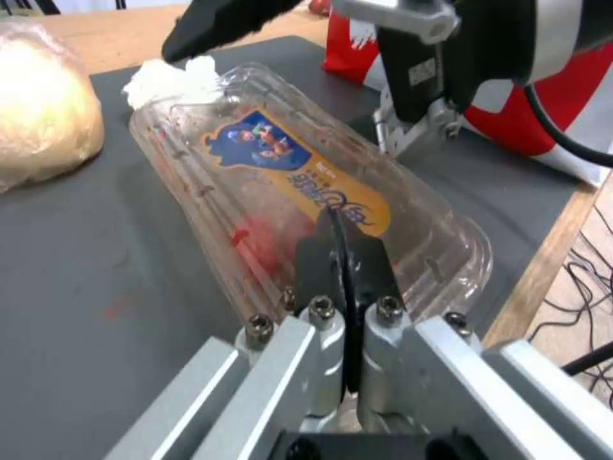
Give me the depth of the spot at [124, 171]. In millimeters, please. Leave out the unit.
219

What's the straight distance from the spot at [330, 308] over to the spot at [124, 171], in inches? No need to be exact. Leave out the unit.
8

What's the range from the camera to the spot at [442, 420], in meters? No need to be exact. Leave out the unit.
0.07

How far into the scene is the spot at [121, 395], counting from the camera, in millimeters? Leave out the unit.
123

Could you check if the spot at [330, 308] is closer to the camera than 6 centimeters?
no

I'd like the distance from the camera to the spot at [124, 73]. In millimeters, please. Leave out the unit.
342

